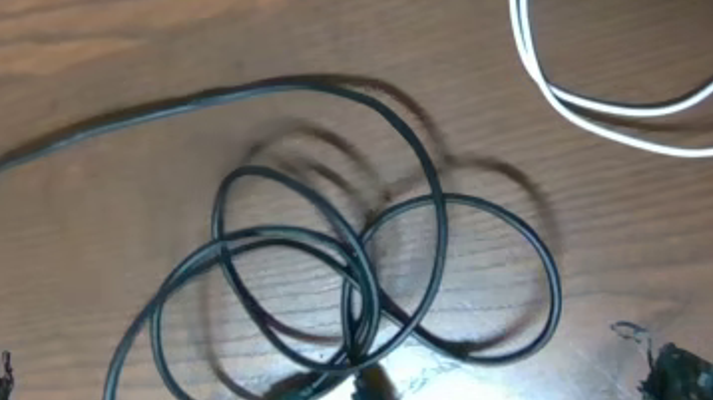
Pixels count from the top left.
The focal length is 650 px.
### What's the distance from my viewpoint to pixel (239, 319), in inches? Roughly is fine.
13 in.

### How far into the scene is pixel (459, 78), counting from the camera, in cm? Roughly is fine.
30 cm.

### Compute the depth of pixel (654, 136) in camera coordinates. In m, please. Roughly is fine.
0.29 m.

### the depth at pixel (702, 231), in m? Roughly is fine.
0.29 m.

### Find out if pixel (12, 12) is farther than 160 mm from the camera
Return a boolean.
True

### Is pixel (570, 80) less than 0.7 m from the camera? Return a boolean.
True

